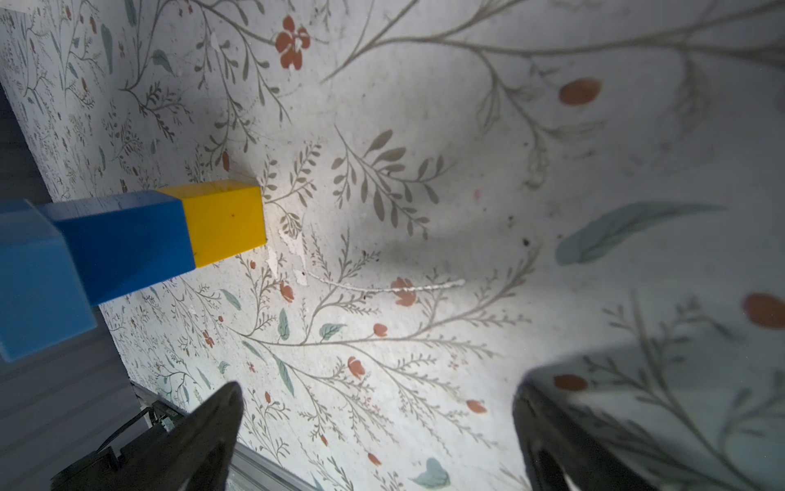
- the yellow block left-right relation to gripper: left
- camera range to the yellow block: 0.135 m
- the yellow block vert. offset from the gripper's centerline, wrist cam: up by 0.042 m
